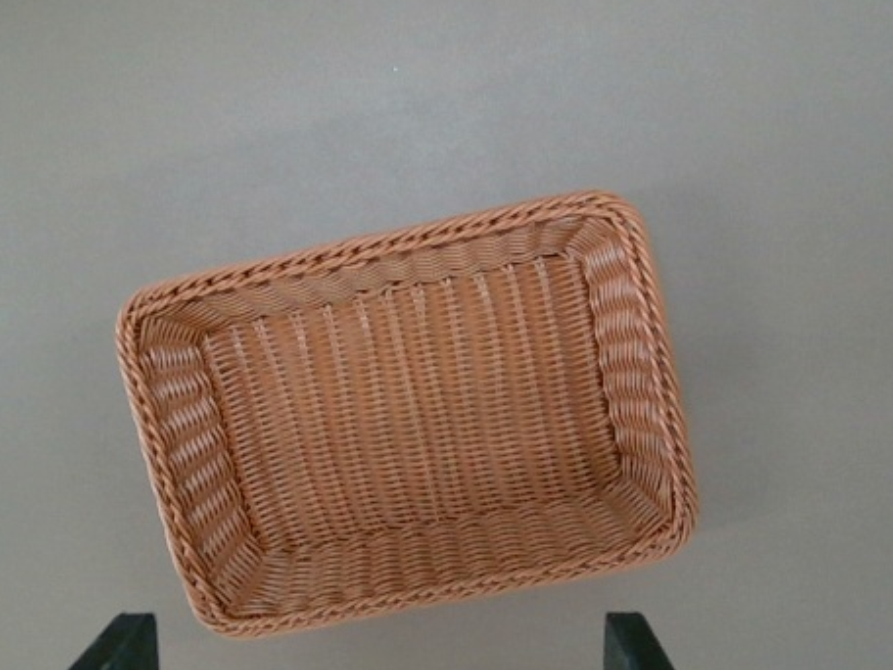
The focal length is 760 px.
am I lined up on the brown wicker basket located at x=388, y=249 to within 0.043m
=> No
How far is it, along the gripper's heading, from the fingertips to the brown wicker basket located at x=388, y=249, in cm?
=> 31.7
